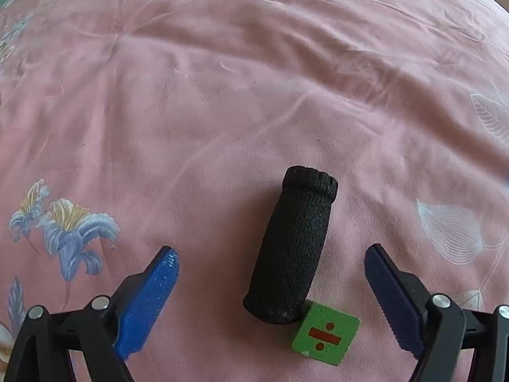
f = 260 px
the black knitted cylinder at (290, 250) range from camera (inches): 5.0
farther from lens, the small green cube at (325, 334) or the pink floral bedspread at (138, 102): pink floral bedspread
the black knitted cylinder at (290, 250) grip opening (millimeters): 31
